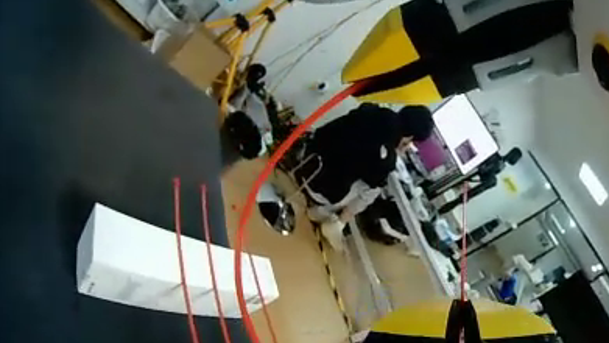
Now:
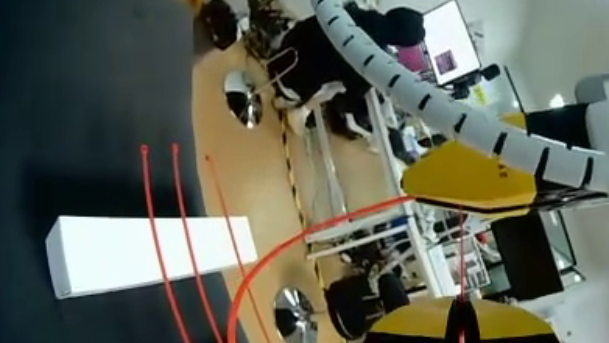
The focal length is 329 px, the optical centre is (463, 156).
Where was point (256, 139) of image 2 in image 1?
[292, 245]
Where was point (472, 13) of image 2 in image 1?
[484, 104]
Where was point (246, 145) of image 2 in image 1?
[282, 250]
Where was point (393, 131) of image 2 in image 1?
[425, 224]
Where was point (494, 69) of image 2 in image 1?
[516, 152]
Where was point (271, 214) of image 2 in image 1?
[314, 316]
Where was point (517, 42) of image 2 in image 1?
[534, 125]
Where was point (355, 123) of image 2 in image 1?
[390, 227]
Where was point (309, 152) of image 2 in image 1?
[348, 260]
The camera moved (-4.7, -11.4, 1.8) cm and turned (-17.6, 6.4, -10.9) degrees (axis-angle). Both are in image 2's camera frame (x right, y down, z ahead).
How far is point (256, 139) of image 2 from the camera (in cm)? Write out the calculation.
Same point in image 1: (292, 245)
Lens distortion: too large to triangulate
Depth ≈ 170.7 cm
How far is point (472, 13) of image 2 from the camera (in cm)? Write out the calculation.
Same point in image 1: (484, 104)
Lens distortion: too large to triangulate
Depth ≈ 400.1 cm
